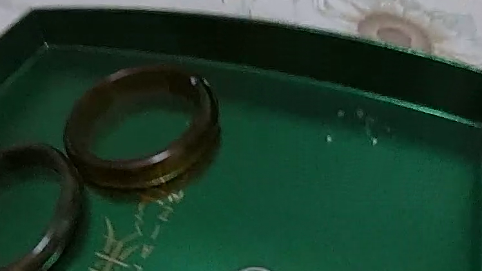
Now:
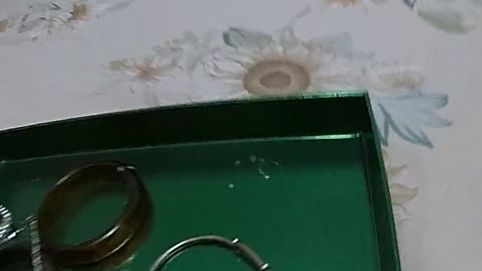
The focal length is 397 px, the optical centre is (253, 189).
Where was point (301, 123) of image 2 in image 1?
[427, 92]
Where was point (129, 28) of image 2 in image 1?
out of view
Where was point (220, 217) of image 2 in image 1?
[310, 175]
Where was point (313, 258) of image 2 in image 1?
[416, 260]
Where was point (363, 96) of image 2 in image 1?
out of view
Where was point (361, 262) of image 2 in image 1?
out of view
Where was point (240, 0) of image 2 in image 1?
out of view
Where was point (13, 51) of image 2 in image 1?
out of view
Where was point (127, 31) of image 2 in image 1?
out of view
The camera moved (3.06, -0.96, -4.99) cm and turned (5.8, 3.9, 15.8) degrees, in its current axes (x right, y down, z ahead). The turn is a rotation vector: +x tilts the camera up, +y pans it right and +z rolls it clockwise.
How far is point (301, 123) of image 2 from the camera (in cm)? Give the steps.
In image 1: (427, 92)
Lens distortion: too large to triangulate
Depth ~ 24.0 cm
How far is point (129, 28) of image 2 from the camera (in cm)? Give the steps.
In image 1: out of view, so can't triangulate
Depth ~ 40.8 cm
